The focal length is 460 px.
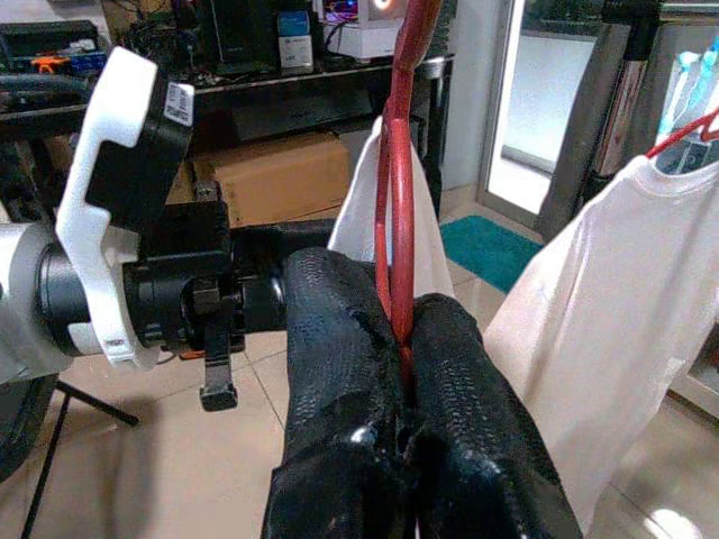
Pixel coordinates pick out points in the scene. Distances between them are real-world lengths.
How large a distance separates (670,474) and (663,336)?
1.966 feet

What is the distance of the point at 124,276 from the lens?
0.147 m

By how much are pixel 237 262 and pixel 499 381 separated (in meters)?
0.130

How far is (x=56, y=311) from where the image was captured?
0.154 m

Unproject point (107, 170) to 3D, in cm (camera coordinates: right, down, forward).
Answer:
(-6.4, -2.5, 11.8)

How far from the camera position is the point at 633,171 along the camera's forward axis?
1.352ft

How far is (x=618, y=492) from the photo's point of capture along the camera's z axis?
0.905 metres

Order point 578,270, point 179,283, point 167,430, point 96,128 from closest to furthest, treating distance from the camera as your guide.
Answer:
point 96,128 < point 179,283 < point 578,270 < point 167,430

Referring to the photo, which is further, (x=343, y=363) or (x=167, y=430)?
(x=167, y=430)

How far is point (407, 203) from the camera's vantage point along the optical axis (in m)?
0.079

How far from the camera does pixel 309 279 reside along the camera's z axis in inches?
3.12

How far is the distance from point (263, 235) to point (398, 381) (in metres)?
0.132

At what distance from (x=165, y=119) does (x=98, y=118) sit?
0.015 metres

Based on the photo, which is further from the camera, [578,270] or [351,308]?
[578,270]

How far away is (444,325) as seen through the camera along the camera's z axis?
0.250 feet

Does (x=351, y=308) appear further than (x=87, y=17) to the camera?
No

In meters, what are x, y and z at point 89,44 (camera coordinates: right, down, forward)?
(-0.630, -0.525, 1.079)

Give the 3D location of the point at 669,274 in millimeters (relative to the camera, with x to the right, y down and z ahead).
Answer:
(330, 8, 480)

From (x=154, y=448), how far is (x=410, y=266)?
1070 millimetres

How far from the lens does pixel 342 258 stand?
88mm

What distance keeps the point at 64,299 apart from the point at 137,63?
0.268ft

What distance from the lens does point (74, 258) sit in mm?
131

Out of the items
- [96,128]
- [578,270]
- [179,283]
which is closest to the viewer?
[96,128]
